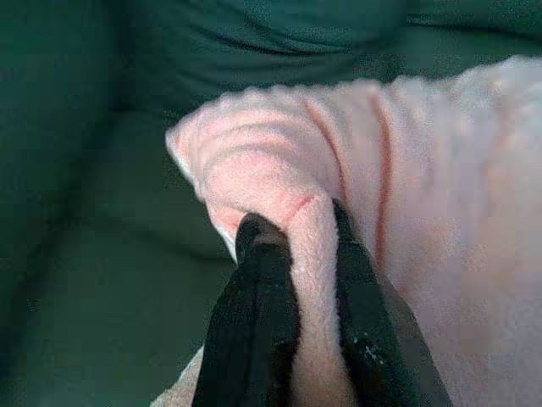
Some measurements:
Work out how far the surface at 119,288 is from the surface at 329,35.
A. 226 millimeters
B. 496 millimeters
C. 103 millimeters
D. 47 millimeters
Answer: B. 496 millimeters
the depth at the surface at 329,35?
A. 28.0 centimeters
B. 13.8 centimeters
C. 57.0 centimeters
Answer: C. 57.0 centimeters
